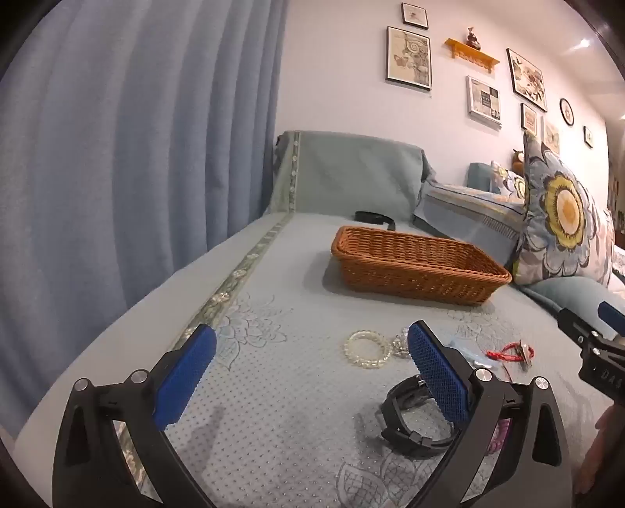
What is the distance between the camera and the point at <382, 120> in inches? 47.3 in
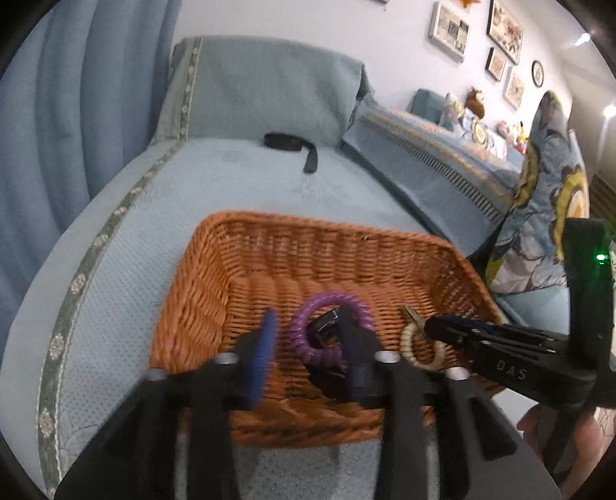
What is the distance between the camera and the point at <428, 179> in inches? 19.7 in
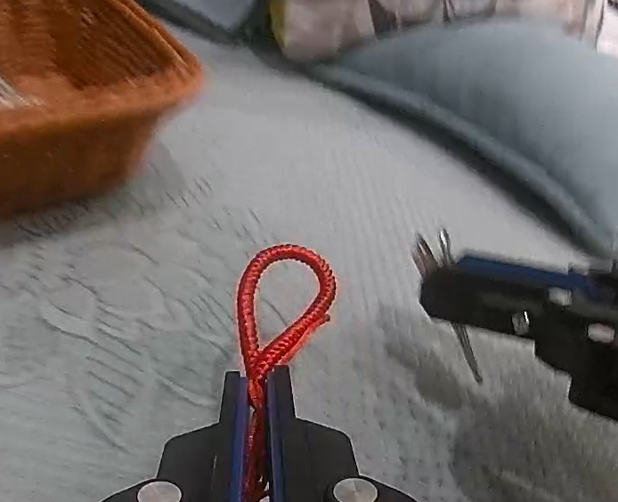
What is the distance between the camera and the point at <528, 489> in inches? 6.5 in
